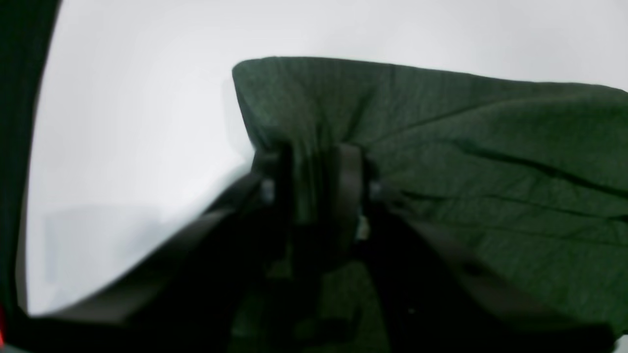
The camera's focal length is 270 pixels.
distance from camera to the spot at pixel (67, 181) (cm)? 12 cm.
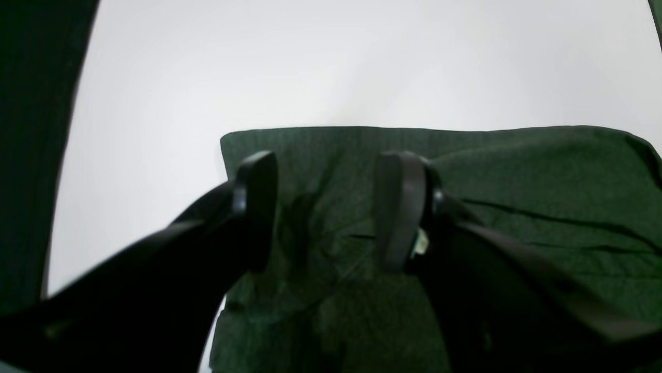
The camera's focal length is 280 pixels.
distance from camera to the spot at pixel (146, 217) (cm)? 16 cm.
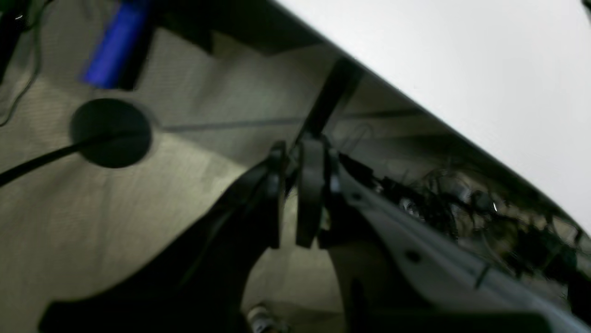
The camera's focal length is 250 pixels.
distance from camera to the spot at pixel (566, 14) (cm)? 20 cm.
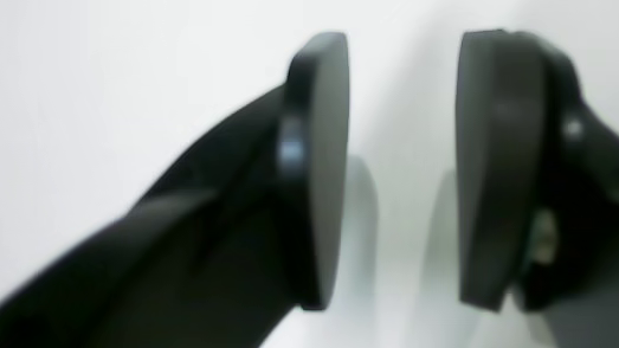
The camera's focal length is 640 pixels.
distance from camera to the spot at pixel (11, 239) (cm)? 20 cm.
